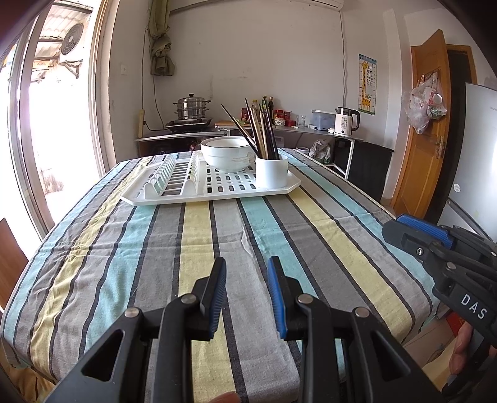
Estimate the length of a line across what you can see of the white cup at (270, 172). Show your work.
Actual size ≈ 6.5 cm
Edge pixels: (256, 172), (287, 172)
Size in the image = 287 - 256 = 31 px
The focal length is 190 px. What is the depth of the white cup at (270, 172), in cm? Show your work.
Depth = focal length * actual size / size in the image = 190 * 6.5 / 31 = 39.8 cm
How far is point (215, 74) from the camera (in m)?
1.397
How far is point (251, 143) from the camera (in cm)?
39.0
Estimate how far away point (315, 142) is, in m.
1.528
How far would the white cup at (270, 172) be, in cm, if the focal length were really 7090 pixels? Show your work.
Depth = focal length * actual size / size in the image = 7090 * 6.5 / 31 = 1486.6 cm
